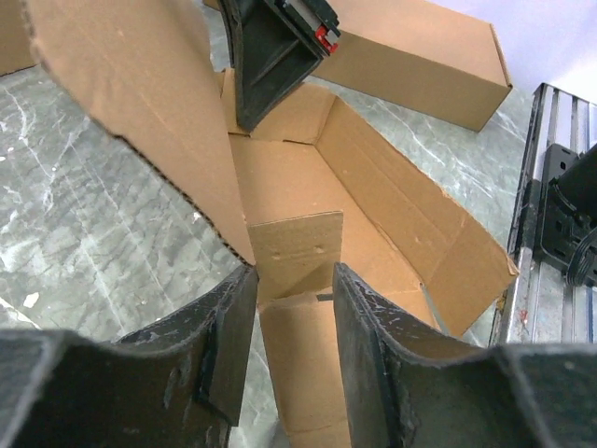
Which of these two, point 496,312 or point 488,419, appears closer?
point 488,419

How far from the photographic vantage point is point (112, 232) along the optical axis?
24.2 centimetres

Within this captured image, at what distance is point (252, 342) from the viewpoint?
0.217m

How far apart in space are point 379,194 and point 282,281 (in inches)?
4.92

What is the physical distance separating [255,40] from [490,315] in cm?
25.8

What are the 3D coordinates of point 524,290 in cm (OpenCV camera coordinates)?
(18.2, 5.2, 29.0)

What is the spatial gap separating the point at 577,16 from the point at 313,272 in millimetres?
594

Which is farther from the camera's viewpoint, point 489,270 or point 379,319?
point 489,270

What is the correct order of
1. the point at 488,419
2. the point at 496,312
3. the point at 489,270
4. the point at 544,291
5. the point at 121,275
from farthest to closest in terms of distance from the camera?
the point at 544,291 → the point at 496,312 → the point at 121,275 → the point at 489,270 → the point at 488,419

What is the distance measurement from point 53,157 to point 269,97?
0.548 feet

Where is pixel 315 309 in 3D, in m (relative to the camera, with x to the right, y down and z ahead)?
(0.008, 0.037, 0.161)

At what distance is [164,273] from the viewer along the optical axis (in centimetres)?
23.2

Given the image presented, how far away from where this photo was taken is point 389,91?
41.5 centimetres

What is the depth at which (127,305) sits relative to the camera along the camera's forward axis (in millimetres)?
214

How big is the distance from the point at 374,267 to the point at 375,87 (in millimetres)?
275

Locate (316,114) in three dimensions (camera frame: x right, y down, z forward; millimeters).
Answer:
(16, -94, 305)

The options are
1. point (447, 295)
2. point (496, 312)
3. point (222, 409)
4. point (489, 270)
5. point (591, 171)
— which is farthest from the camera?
point (591, 171)

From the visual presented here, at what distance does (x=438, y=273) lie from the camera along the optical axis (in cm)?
20.1

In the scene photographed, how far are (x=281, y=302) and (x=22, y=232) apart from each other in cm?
18.2

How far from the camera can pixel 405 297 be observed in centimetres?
19.9

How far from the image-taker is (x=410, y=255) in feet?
0.719

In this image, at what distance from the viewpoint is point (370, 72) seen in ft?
1.319

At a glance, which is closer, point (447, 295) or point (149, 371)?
point (149, 371)
